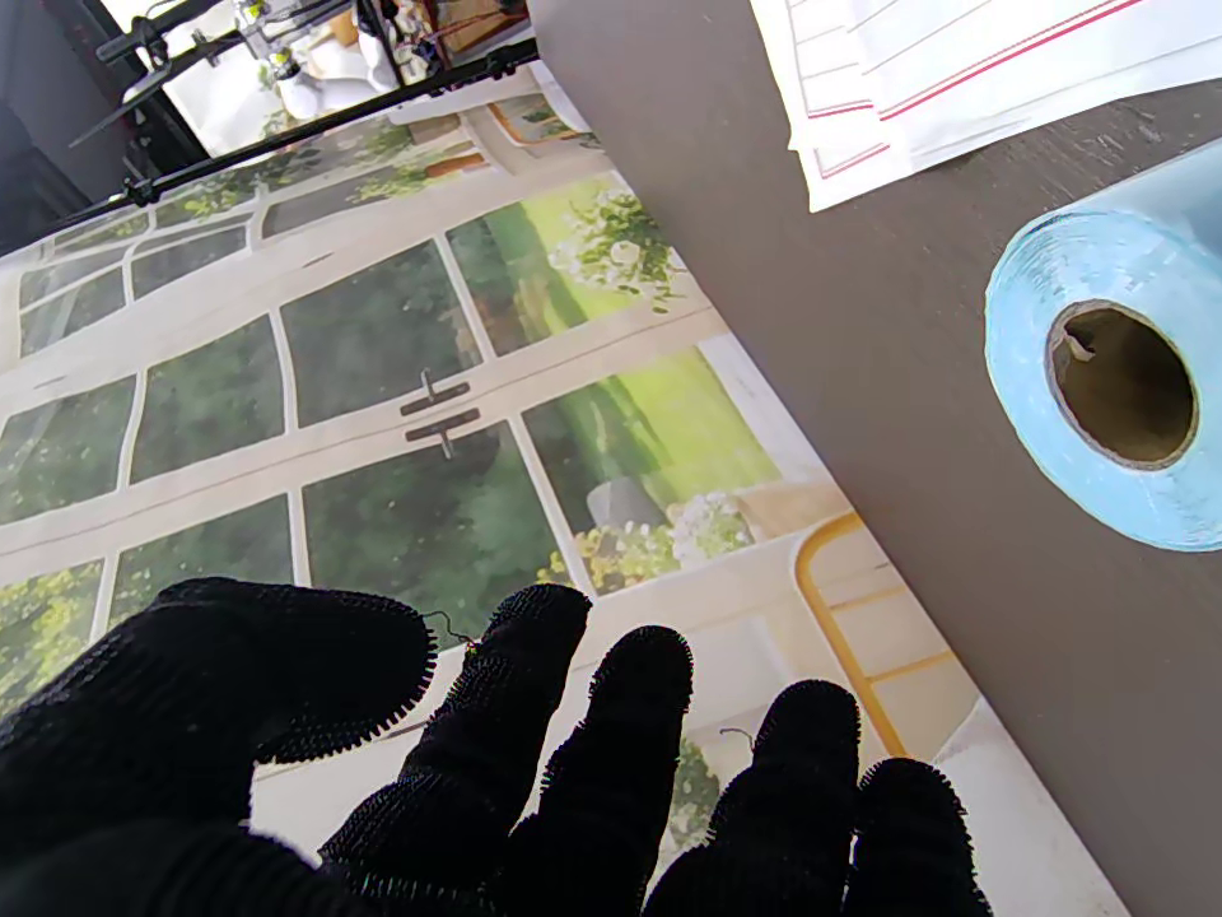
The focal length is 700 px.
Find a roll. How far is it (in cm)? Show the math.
Pixel: (1169, 383)
Endpoints: (1171, 161), (1171, 549)
Apparent span = 549 - 161 = 388 px
True span ≈ 8.8 cm
Depth = focal length × true span / apparent span = 700 × 8.8 / 388 = 15.9 cm
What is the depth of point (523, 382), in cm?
65.2
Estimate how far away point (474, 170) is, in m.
0.89
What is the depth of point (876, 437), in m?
0.44
